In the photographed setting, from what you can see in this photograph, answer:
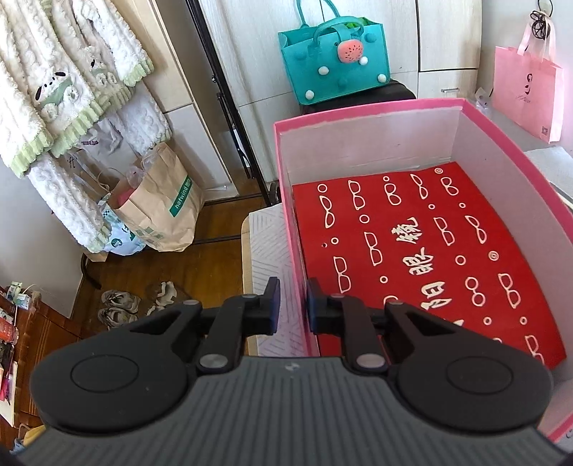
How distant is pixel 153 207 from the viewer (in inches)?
33.05

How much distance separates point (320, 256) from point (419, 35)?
3.235 ft

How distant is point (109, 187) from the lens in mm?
1124

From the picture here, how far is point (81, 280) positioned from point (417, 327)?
153.1 cm

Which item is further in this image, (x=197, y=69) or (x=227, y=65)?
(x=197, y=69)

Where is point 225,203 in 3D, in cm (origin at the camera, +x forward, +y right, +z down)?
(130.0, -32.0, -9.0)

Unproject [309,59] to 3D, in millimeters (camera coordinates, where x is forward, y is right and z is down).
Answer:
(616, 51, -429)

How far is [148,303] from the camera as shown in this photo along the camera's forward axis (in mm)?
991

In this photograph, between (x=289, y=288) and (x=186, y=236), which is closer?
(x=289, y=288)

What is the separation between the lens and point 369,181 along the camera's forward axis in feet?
0.885

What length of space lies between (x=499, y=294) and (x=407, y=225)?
10.9cm

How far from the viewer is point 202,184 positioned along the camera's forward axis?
4.055ft

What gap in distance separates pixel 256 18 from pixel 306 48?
0.794 feet

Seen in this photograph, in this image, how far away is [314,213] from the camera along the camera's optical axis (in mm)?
261

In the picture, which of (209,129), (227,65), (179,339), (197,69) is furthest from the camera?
(209,129)

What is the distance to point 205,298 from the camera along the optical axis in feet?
3.324

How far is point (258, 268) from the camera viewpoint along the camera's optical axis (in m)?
0.265
